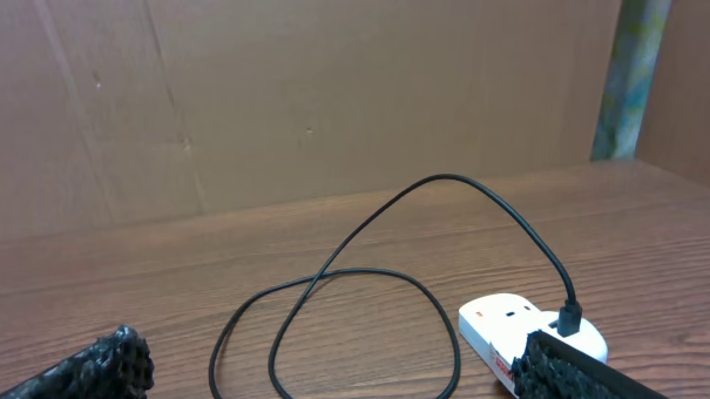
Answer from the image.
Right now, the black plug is 0.216 meters from the gripper tips.
